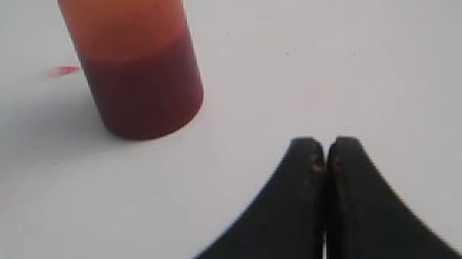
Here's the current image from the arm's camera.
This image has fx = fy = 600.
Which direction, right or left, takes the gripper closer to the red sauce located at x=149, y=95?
left

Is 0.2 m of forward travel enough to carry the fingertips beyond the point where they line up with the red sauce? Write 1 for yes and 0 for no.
0

